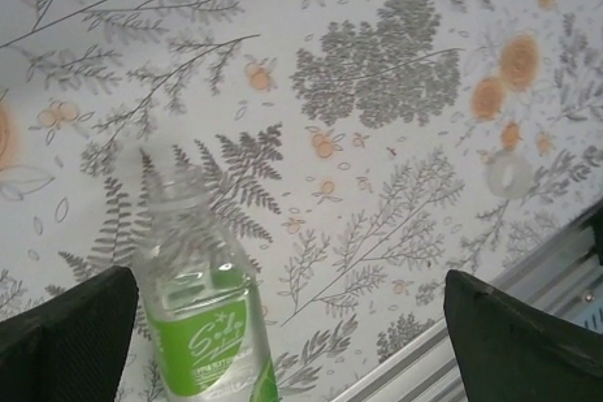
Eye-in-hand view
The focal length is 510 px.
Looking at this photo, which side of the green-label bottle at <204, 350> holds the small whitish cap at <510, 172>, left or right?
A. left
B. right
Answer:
B.
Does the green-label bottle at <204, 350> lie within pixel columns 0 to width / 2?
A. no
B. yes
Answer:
B.
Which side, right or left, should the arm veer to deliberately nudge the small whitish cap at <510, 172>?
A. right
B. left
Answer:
A.
